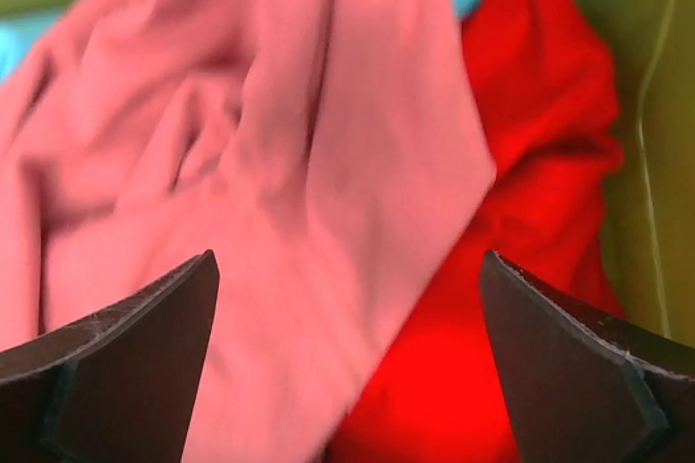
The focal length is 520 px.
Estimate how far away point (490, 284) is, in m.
0.14
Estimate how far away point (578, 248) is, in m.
0.21
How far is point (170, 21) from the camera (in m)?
0.18
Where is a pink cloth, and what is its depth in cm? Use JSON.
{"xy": [251, 96], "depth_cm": 16.8}
